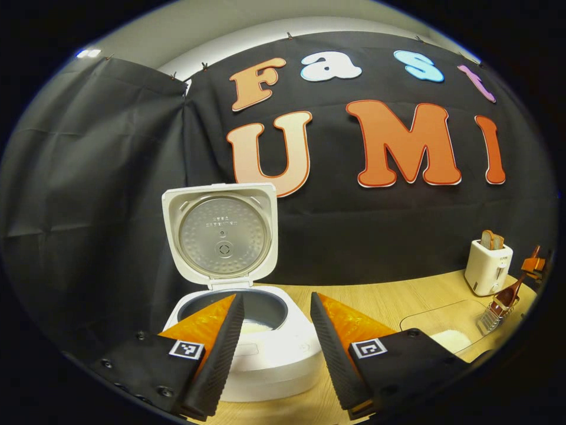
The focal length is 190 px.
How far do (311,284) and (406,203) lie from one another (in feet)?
1.55

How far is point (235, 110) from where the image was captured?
67.7 centimetres

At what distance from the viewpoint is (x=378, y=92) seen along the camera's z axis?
43.3 centimetres

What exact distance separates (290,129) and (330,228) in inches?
14.98

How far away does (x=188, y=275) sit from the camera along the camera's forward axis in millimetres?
380

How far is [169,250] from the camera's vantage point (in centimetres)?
67.7

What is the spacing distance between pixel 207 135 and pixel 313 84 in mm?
560

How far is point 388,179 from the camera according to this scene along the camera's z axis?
18.88 inches

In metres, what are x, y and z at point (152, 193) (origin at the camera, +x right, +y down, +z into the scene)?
(-0.546, -0.092, 0.653)

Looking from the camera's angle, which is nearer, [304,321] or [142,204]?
[304,321]

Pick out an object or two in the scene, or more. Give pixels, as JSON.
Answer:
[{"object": "white toaster", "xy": [487, 268]}, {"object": "white rice cooker", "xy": [257, 354]}, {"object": "wire chopstick holder", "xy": [489, 320]}, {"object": "spoon", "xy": [510, 292]}]

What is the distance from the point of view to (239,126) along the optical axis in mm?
665

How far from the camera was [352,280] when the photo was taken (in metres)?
0.62

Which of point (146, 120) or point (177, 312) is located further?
point (146, 120)

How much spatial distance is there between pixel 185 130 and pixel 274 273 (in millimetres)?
917

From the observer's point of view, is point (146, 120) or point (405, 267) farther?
point (146, 120)

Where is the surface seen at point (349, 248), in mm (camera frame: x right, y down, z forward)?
(218, 133, 581)

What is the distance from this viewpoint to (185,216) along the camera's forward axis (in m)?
0.36
